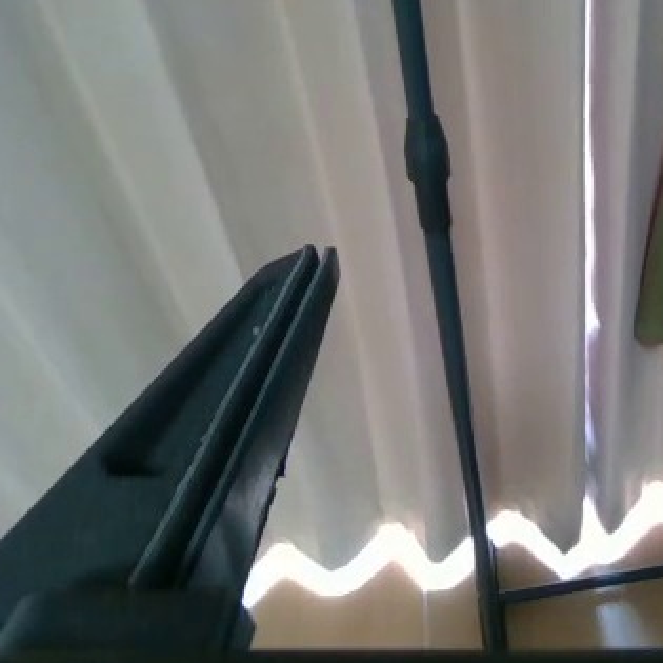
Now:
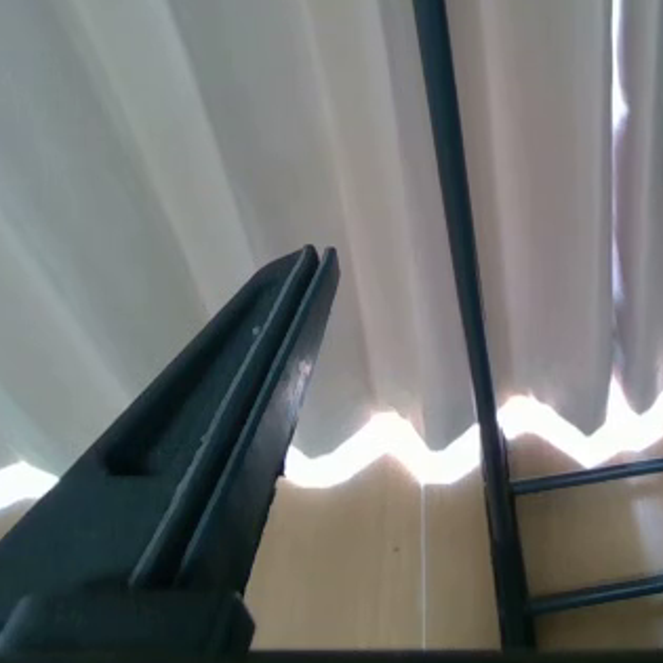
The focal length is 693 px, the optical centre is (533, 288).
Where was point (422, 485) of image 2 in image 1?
[424, 591]
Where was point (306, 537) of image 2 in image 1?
[325, 640]
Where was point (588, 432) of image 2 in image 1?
[565, 550]
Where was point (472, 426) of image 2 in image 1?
[466, 537]
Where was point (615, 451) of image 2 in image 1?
[588, 565]
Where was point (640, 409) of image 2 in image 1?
[610, 529]
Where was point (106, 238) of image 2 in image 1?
hidden
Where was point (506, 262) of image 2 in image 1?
[498, 414]
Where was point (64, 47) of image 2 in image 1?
[150, 284]
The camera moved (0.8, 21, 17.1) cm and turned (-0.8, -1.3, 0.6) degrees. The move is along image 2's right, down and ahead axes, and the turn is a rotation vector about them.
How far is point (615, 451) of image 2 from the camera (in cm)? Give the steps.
Same point in image 1: (588, 565)
Lens distortion: small
Corrected for the turn = (588, 565) rotated by (0.8, 1.3, -0.6) degrees = (606, 554)
Parallax in y = 554 - 451 = 103 px
Pixels from centre = 554 - 288 = 266 px
Depth = (focal length × move down - pixels from centre × move ahead) / parallax = (693 × 21 - 266 × 17.1) / 103 = (14553 - 4548.6) / 103 = 10004.4 / 103 = 97.1 cm
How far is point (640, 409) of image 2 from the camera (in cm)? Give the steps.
Same point in image 1: (610, 529)
Lens distortion: small
Corrected for the turn = (610, 529) rotated by (0.8, 1.3, -0.6) degrees = (628, 518)
Parallax in y = 518 - 409 = 109 px
Pixels from centre = 518 - 288 = 230 px
Depth = (focal length × move down - pixels from centre × move ahead) / parallax = (693 × 21 - 230 × 17.1) / 109 = (14553 - 3933) / 109 = 10620 / 109 = 97.4 cm
